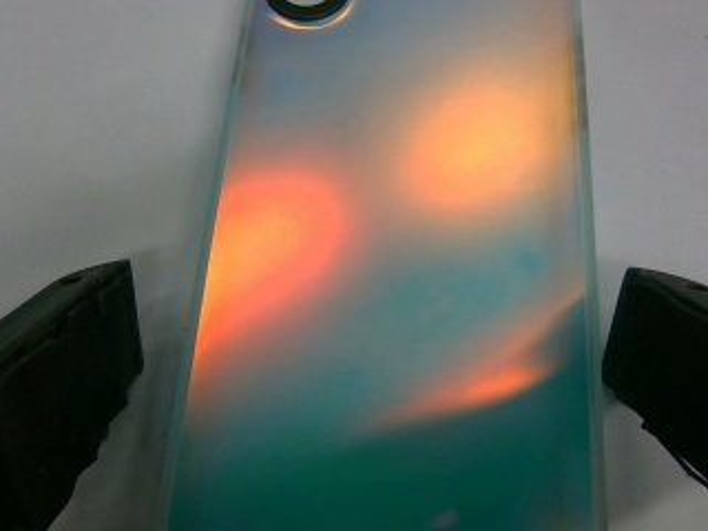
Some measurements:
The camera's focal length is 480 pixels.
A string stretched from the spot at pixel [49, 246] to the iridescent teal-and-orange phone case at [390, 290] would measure 71 millimeters.
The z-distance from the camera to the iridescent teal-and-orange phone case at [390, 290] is 87 millimeters.
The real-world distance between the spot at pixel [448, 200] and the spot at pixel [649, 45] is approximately 65 millimeters.
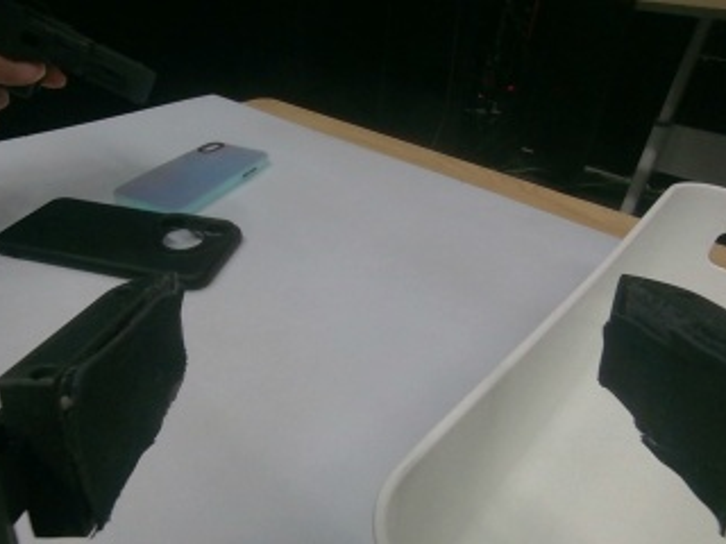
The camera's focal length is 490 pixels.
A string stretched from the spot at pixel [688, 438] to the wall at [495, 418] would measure 89 millimeters.
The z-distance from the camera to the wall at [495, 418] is 159 millimeters.
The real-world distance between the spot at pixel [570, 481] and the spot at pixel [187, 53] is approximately 1394 millimeters.
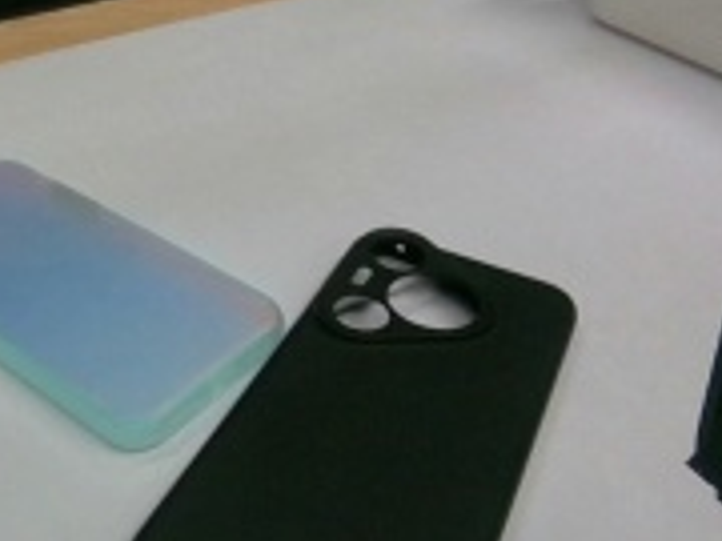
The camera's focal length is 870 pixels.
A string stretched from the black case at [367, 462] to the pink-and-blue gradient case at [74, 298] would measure 112 millimeters.
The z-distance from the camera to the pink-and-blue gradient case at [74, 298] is 276 millimeters.
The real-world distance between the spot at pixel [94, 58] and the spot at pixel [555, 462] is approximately 303 millimeters.
